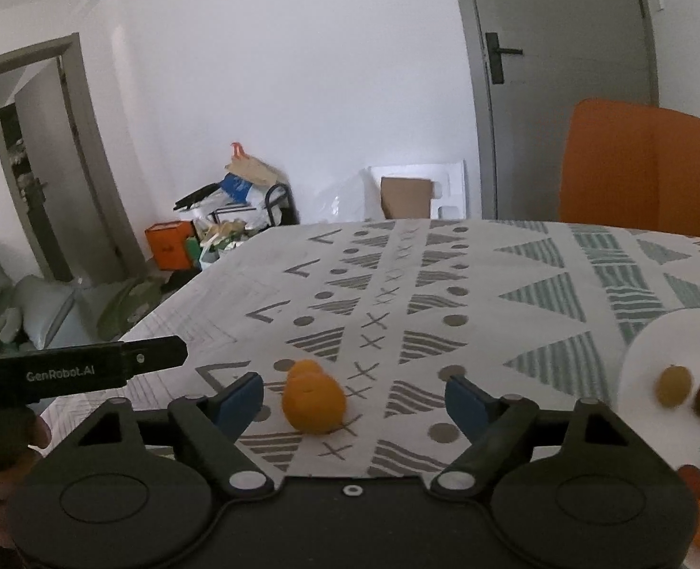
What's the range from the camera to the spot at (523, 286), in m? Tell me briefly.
From the lens, the spot at (523, 286) is about 0.29 metres away.
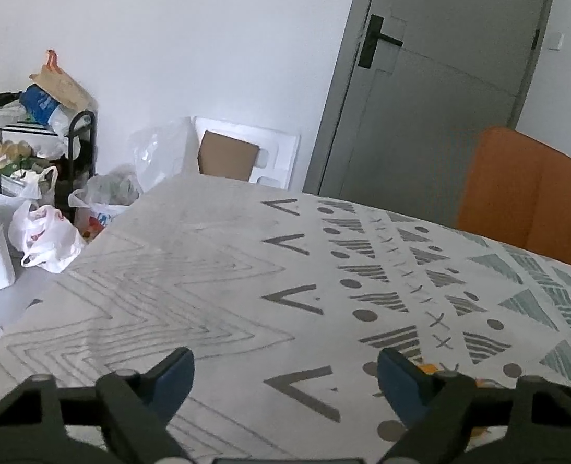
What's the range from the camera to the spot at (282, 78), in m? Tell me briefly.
From the lens, the spot at (282, 78) is about 1.52 metres away.
